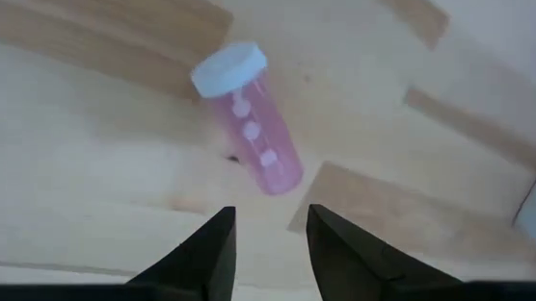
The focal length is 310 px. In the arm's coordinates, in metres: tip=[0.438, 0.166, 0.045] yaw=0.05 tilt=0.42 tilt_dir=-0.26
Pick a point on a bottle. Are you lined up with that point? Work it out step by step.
Bottle: at (253, 136)
Where the gripper would land: (226, 163)
Error right in the picture ≈ 0.010 m
Error up in the picture ≈ 0.016 m
Picture right, in the arm's axes = (cos(yaw), sin(yaw)) = (cos(0.05), sin(0.05)) = (0.999, 0.050)
Picture up, in the arm's axes = (-sin(yaw), cos(yaw)) = (-0.050, 0.999)
Move = error right · picture right + error up · picture up = 0.010 · (0.999, 0.050) + 0.016 · (-0.050, 0.999) = (0.009, 0.016) m
Goal = tip + move = (0.438, 0.166) + (0.009, 0.016) = (0.447, 0.182) m
Length of the move = √(0.009² + 0.016²) = 0.018 m
Lined up (within 0.02 m)? 0.018 < 0.02, so yes
